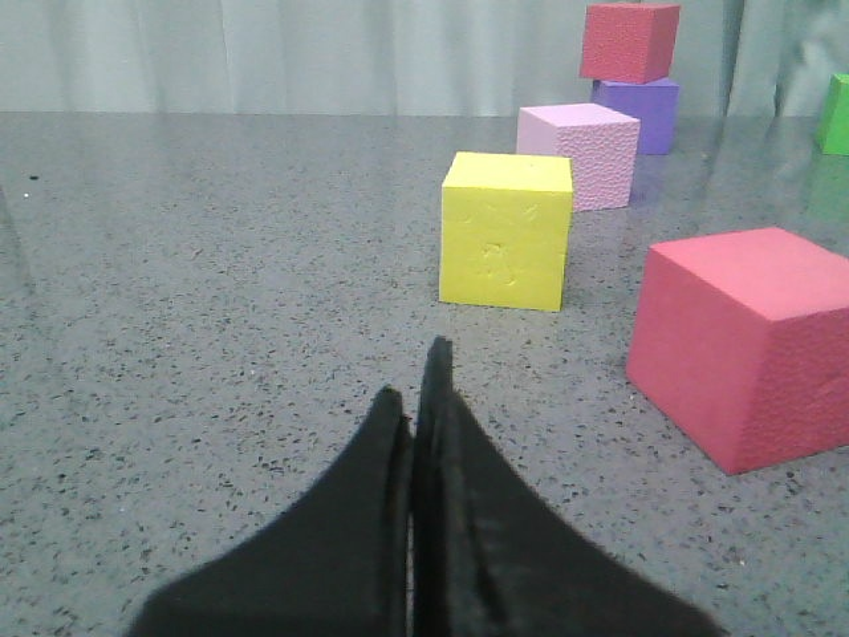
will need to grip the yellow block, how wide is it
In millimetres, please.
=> I'd estimate 58 mm.
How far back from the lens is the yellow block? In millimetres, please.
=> It's 298 mm away.
